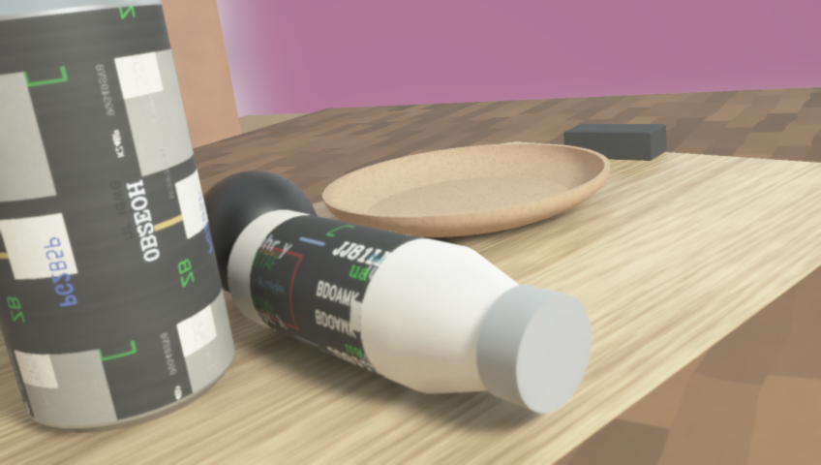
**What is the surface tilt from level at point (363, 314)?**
72 degrees

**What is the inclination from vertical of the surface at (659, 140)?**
0 degrees

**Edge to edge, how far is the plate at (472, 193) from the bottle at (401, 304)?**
0.053 meters

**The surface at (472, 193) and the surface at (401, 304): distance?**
0.227 meters

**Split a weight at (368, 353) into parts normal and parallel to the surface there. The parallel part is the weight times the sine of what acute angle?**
77 degrees

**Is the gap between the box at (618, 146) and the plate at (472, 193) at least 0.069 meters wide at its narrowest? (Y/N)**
N

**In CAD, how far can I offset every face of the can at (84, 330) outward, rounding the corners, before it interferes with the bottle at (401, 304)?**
0.005 meters

